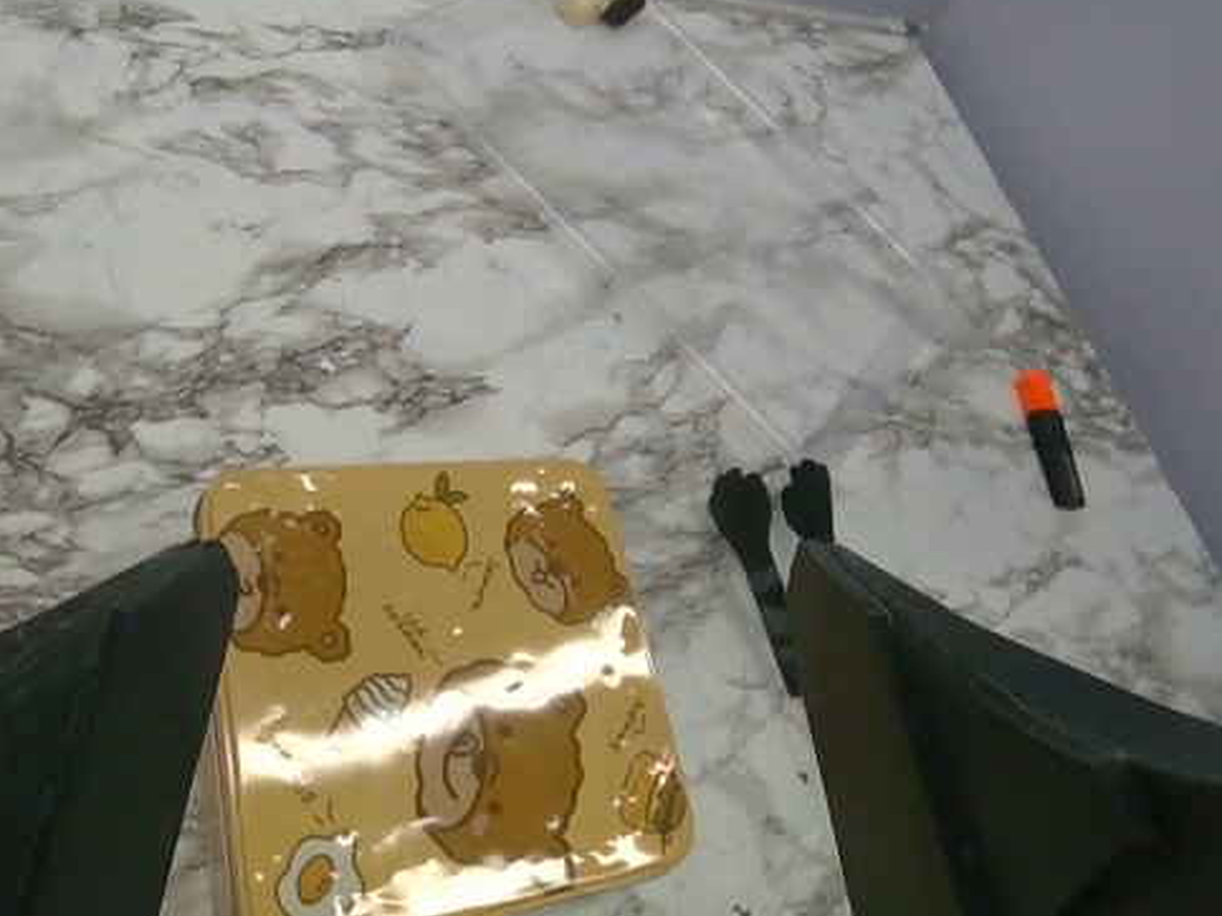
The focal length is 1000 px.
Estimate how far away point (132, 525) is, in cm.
42.3
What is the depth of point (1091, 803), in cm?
6.8
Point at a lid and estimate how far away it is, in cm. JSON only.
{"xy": [444, 709], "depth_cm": 38.3}
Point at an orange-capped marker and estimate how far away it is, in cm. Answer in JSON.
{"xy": [1046, 439], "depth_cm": 71.7}
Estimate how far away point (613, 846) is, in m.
0.386
